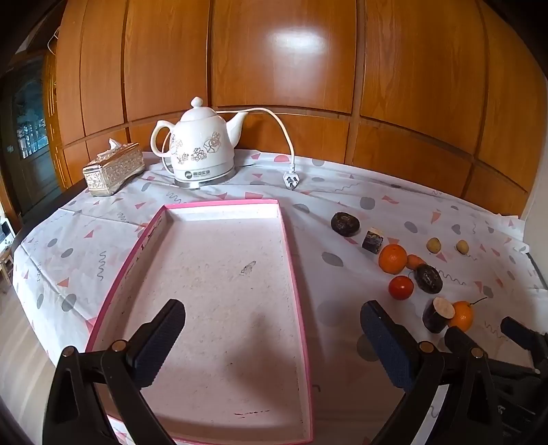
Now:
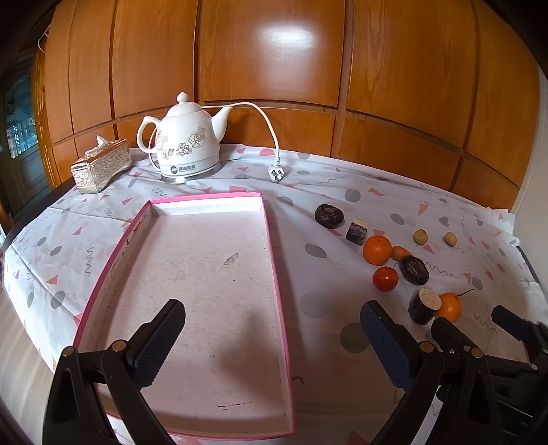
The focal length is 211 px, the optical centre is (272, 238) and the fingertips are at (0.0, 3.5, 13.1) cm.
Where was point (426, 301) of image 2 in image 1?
[439, 309]
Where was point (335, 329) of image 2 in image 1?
[350, 337]
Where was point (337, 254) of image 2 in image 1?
[354, 262]
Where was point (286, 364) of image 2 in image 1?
[306, 372]
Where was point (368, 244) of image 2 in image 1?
[384, 253]
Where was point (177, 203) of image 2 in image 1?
[192, 208]
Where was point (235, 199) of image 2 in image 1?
[251, 205]
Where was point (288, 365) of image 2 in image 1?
[308, 374]
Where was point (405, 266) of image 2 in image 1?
[420, 275]
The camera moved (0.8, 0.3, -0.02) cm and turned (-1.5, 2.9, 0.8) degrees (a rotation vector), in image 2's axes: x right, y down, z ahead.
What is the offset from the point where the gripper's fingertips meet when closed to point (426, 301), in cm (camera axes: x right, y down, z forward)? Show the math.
In image 1: (439, 309)
Lens distortion: too large to triangulate
Estimated depth ≈ 17.7 cm
Right of the camera ≈ 16.8 cm
Down from the camera ≈ 6.8 cm
Offset = (right, down, depth) - fingertips = (16.8, 6.8, 17.7) - (0.0, 3.5, 13.1) = (16.8, 3.3, 4.6) cm
Between the fingers? no
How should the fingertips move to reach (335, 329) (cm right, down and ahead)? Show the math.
In image 1: (350, 337)
Lens distortion: too large to triangulate
Estimated depth ≈ 17.8 cm
Right of the camera ≈ 5.9 cm
Down from the camera ≈ 8.5 cm
Offset = (right, down, depth) - fingertips = (5.9, 8.5, 17.8) - (0.0, 3.5, 13.1) = (5.9, 5.0, 4.7) cm
Between the fingers? no
